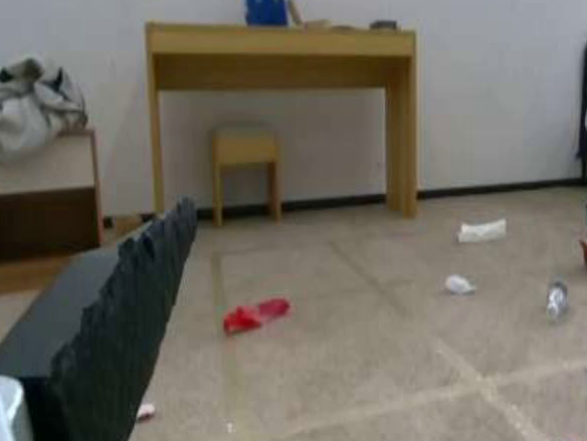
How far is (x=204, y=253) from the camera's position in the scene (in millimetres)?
2253

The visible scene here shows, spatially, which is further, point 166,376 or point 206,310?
point 206,310

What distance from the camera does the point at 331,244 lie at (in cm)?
225.1

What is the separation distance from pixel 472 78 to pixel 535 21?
577mm

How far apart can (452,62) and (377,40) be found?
2.666 ft

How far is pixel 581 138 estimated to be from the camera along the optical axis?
3.299m

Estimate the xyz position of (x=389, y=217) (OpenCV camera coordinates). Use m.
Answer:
(0.553, -0.013, 2.700)

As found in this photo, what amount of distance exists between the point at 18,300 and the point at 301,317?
1030mm

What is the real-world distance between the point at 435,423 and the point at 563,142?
2946 millimetres

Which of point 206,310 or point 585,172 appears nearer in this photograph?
point 206,310

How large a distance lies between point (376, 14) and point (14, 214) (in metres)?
2.063

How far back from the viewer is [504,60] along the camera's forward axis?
10.284 feet

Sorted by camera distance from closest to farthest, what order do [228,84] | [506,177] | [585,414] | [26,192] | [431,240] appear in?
[585,414] → [26,192] → [431,240] → [228,84] → [506,177]

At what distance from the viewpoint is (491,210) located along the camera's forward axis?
8.933 ft

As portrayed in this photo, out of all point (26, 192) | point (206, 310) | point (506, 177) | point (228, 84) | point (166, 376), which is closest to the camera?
point (166, 376)

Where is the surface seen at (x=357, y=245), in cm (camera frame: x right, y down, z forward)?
(30.6, 8.6, 222.7)

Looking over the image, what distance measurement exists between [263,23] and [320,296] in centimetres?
127.0

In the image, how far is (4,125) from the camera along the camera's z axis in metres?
1.790

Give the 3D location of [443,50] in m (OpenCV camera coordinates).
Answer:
(0.980, -0.831, 3.047)

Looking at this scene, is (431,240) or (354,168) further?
(354,168)

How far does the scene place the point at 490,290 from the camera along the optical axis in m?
1.598

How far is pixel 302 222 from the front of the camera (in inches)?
106.20

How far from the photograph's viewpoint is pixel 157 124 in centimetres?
240.1
